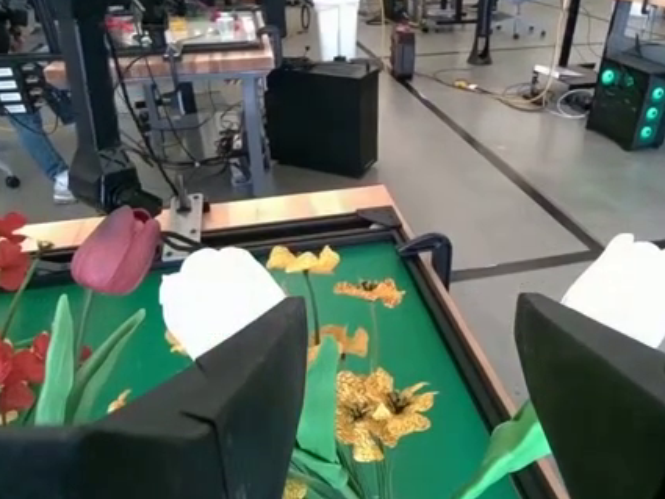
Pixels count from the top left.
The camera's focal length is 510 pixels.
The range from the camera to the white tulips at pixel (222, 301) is 15.5 centimeters.
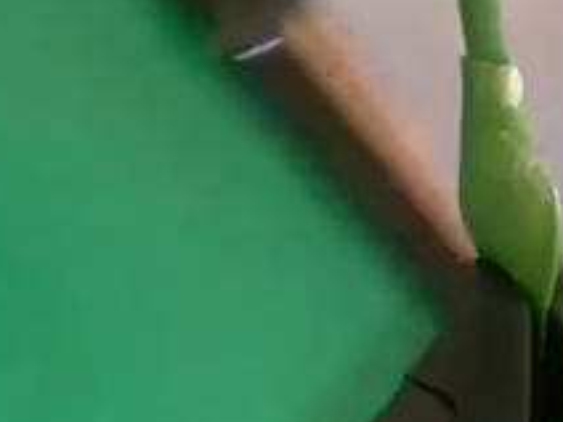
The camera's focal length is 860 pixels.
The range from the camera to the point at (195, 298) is 27.2 centimeters.
